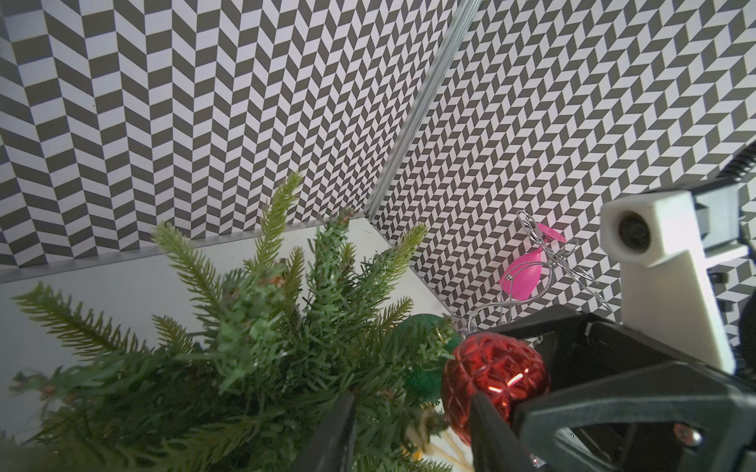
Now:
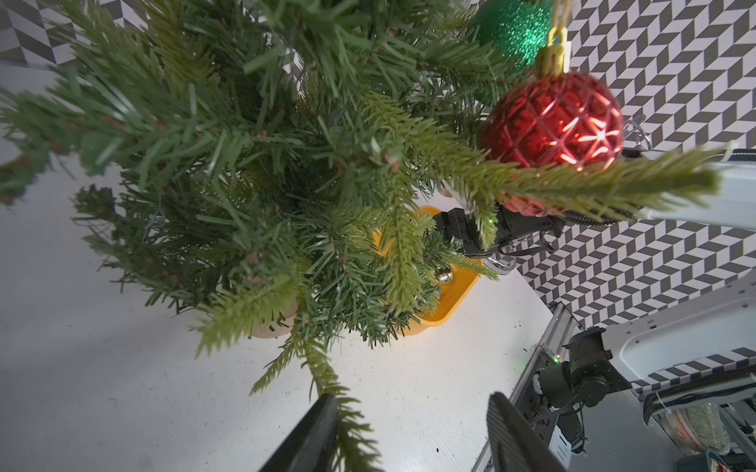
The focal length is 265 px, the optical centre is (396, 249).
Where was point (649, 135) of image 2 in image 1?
[586, 240]
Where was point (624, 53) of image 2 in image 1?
[554, 173]
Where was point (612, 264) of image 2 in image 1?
hidden
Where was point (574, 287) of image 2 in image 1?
hidden
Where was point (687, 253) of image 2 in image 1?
hidden
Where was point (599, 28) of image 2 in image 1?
[530, 152]
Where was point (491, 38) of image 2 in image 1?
[404, 381]
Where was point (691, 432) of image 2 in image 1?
out of view
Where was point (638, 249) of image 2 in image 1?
hidden
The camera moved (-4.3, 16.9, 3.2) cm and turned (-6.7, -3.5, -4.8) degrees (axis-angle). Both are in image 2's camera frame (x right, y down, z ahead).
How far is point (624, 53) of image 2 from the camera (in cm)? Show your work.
Same point in image 1: (554, 173)
Lens distortion: small, but non-square pixels can throw off triangulation
Depth by eye ~ 52.2 cm
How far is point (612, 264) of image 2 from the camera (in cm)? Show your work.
Same point in image 1: hidden, so can't triangulate
Depth by eye ~ 62.9 cm
